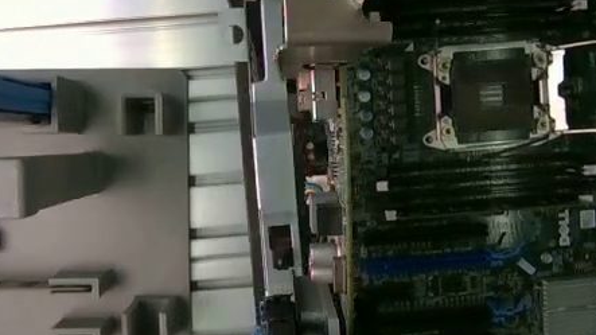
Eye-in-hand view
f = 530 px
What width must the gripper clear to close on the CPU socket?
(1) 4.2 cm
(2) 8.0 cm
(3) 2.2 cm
(2) 8.0 cm
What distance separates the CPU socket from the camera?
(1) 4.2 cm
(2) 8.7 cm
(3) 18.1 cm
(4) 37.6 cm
(4) 37.6 cm
